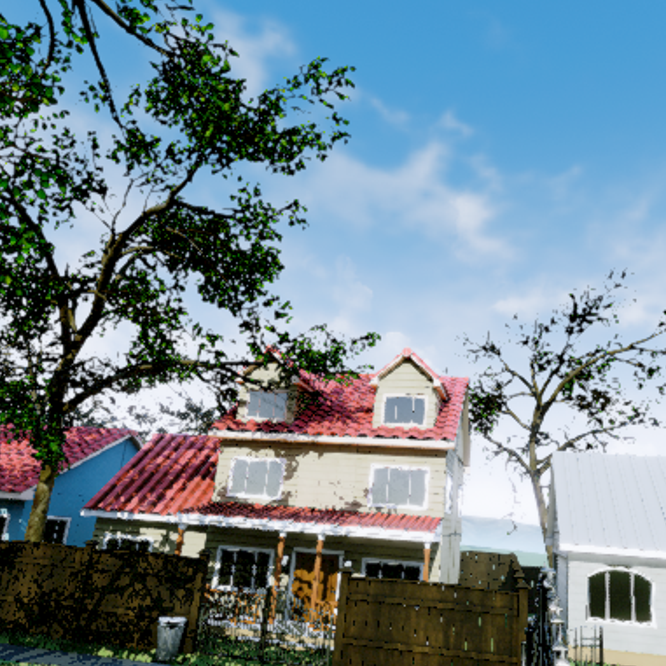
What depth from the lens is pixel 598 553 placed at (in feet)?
50.3

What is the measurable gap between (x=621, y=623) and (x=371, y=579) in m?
8.09

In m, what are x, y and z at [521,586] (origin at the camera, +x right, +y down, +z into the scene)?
(4.50, 6.06, 12.28)

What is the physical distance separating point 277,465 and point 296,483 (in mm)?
975

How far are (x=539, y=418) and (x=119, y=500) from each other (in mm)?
23154

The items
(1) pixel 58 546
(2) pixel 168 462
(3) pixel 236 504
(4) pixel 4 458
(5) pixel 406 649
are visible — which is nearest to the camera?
(5) pixel 406 649

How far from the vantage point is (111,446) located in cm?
2668

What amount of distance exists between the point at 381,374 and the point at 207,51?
10512mm

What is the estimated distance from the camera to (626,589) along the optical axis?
15.2m

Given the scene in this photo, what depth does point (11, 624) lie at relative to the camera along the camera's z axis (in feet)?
52.4

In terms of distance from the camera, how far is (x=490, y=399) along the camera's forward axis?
109ft

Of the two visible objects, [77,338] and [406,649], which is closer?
[406,649]

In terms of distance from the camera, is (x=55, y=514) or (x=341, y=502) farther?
(x=55, y=514)

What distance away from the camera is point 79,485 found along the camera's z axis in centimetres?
2526

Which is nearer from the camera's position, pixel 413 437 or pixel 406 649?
pixel 406 649

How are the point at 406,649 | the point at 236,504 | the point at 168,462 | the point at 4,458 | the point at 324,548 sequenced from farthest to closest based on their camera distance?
the point at 4,458, the point at 168,462, the point at 236,504, the point at 324,548, the point at 406,649

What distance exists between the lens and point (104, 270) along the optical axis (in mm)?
18709

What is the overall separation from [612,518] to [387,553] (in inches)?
288

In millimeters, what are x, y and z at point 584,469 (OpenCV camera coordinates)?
(9108, 4984, 18692)

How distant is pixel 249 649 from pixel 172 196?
12.2m

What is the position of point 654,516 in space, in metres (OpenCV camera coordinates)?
(10.27, 5.91, 16.11)

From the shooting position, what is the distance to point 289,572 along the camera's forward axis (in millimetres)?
18035

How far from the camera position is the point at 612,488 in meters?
17.5
